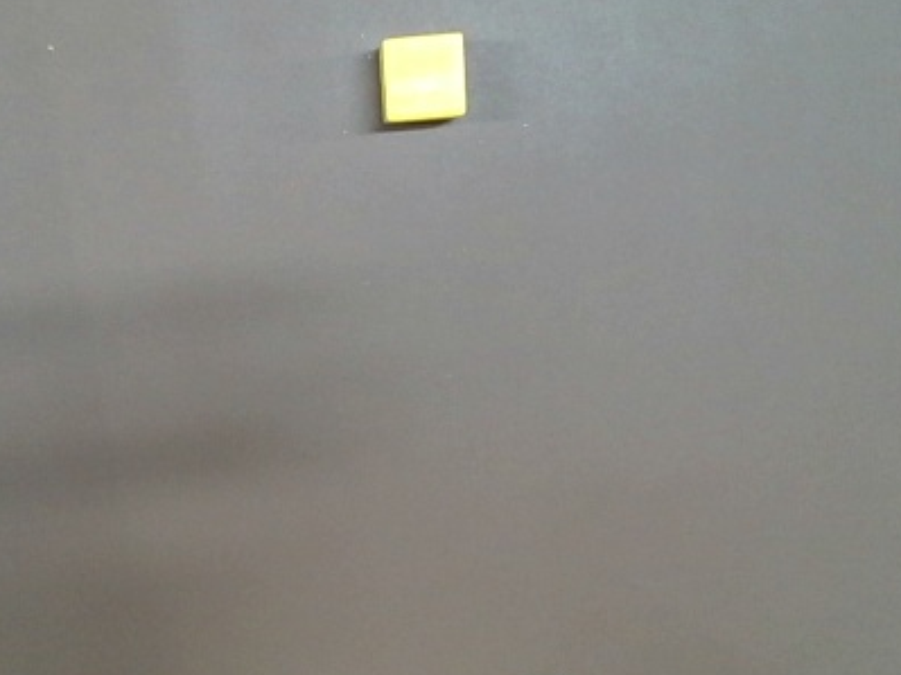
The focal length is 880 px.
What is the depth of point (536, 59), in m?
0.572
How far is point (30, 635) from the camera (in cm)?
69.8
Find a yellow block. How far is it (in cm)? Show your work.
Pixel: (421, 68)
Edges: (420, 36), (426, 120)
Apparent size = sqrt((426 - 420)^2 + (120 - 36)^2) = 84 px
Physical size: about 5.1 cm
Distance from the camera = focal length * physical size / apparent size = 880 * 5.1 / 84 = 53.4 cm
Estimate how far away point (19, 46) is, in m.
0.579
